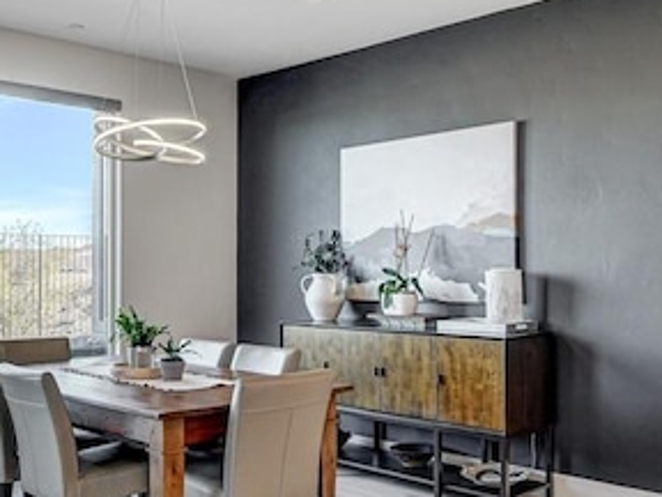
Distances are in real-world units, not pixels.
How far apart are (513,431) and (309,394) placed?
154 cm

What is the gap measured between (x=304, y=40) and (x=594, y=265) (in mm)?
2376

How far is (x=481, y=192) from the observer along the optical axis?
16.0 ft

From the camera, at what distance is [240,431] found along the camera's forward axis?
2937mm

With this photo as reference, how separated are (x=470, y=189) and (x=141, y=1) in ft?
7.02

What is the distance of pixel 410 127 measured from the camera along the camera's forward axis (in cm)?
533

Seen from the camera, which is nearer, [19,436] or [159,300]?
[19,436]

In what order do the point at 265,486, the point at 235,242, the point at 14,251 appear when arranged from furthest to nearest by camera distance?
the point at 235,242
the point at 14,251
the point at 265,486

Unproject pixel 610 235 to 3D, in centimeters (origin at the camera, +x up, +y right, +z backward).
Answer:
(7, 144, -431)

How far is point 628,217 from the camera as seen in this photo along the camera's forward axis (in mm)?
4239

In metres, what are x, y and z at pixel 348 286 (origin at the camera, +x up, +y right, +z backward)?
(-0.25, 0.12, -5.61)

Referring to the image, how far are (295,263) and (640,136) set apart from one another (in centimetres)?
270

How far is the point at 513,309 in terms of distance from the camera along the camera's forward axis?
4474 mm

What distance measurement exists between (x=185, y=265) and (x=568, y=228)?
2.87 m

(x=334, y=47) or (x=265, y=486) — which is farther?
(x=334, y=47)

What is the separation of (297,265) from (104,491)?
3057 millimetres

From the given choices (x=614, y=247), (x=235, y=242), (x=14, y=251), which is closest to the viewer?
(x=614, y=247)

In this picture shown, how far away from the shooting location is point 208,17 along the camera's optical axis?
194 inches

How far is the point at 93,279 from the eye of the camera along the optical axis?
18.7ft

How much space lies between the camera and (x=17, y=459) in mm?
3457

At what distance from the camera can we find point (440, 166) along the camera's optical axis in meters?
5.12

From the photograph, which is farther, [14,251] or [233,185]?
[233,185]

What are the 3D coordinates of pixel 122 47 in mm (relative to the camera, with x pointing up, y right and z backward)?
(1338, -1382, -5635)
